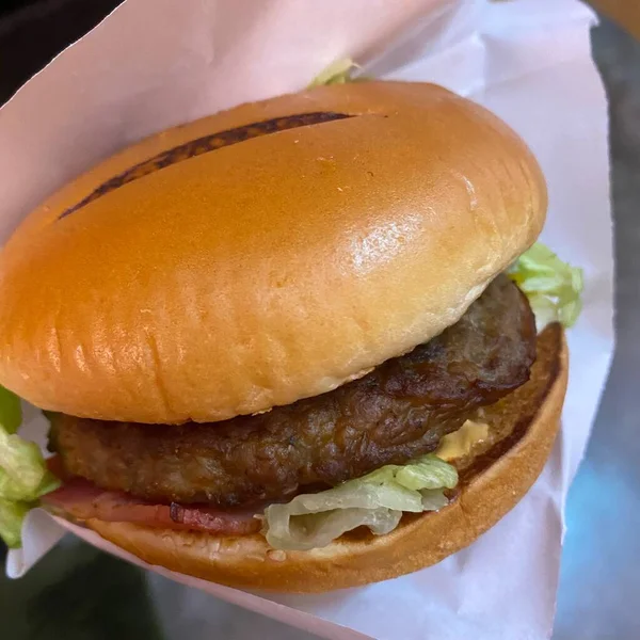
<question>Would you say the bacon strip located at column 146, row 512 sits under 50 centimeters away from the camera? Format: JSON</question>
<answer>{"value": true}</answer>
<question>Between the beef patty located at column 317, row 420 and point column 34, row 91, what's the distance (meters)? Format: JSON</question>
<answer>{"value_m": 0.086}</answer>
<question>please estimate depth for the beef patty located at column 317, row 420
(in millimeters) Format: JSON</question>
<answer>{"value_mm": 210}</answer>
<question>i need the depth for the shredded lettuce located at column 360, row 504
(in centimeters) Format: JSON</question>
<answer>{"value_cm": 20.8}</answer>
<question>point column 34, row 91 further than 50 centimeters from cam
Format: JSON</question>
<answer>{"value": false}</answer>
